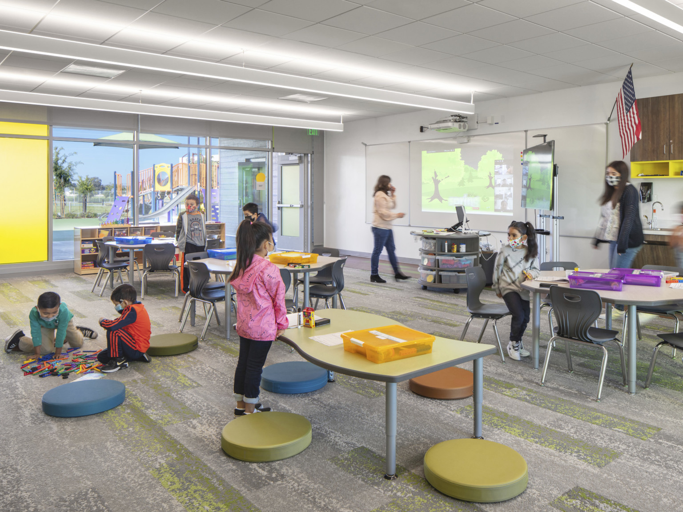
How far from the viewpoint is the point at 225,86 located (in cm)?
843

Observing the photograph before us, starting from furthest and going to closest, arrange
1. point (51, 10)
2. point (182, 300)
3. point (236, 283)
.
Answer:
point (182, 300) > point (51, 10) > point (236, 283)

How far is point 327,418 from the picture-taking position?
3.73 metres

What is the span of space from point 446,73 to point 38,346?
6.31m

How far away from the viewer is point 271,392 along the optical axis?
13.9 ft

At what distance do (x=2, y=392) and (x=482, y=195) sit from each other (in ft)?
28.6

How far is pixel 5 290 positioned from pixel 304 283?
19.2ft

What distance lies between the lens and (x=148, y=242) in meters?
8.45

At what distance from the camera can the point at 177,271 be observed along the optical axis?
8266 mm

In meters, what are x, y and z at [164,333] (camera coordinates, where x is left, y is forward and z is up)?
(1.98, 5.91, -0.87)

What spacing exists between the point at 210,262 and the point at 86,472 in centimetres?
349

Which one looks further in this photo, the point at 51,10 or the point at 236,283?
the point at 51,10

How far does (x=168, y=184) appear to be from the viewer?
1195cm

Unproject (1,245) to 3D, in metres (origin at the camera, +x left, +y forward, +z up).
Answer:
(6.46, 10.03, 0.20)

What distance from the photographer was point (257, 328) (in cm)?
348

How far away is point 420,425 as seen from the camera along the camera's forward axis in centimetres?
361

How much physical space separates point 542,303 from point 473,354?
2.92 m

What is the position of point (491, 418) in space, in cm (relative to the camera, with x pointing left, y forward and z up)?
(-106, 372, -115)

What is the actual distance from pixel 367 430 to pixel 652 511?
1668 mm

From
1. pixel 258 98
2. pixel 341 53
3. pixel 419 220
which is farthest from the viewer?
pixel 419 220

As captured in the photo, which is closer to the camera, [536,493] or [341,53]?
[536,493]

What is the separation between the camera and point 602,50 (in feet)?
21.2

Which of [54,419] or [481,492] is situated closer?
[481,492]
